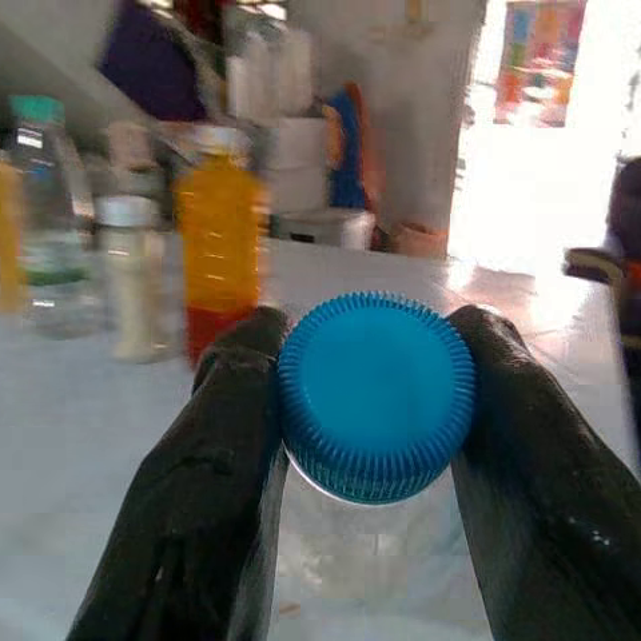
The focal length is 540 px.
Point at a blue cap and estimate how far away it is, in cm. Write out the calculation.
Pixel: (377, 377)
Opposite edges: (376, 293), (376, 502)
Span in the image = 502 − 293 = 209 px
Real span ≈ 3.1 cm
Distance from the camera = focal length × real span ÷ span in the image = 540 × 3.1 ÷ 209 = 8.0 cm
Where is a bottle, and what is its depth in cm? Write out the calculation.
Pixel: (219, 196)
Opposite edges: (183, 245), (258, 239)
Span in the image = √((258 − 183)² + (245 − 239)²) = 75 px
Real span ≈ 5.7 cm
Distance from the camera = focal length × real span ÷ span in the image = 540 × 5.7 ÷ 75 = 41.0 cm
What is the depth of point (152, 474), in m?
0.062
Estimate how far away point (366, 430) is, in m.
0.074
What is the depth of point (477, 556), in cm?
8.0
